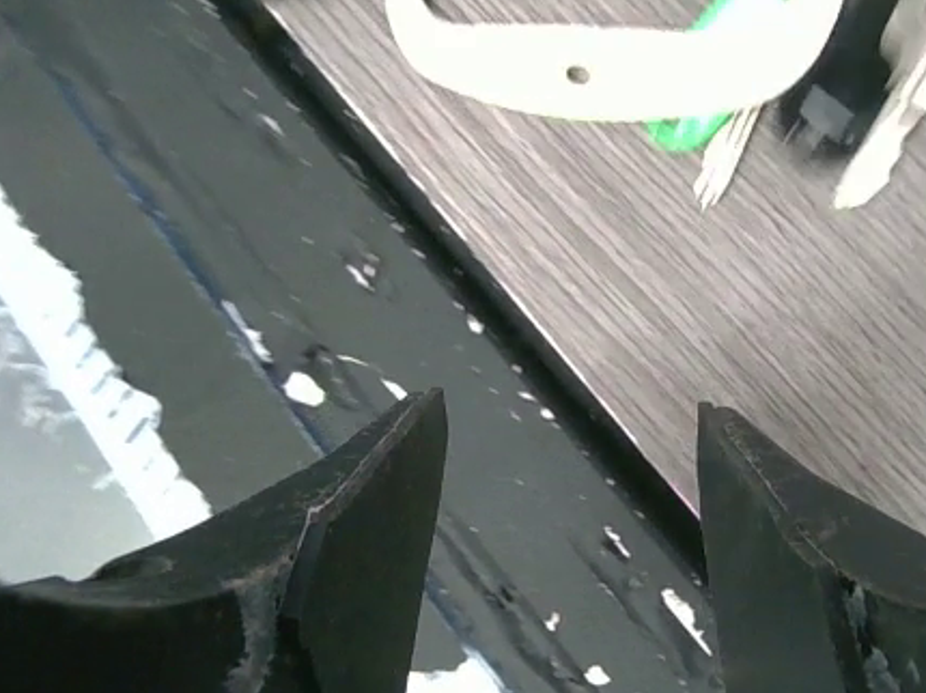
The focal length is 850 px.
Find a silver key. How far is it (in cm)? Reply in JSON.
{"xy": [724, 151], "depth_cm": 20.2}
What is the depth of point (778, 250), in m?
0.20
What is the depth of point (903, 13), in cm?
18.9
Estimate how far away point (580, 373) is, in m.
0.21
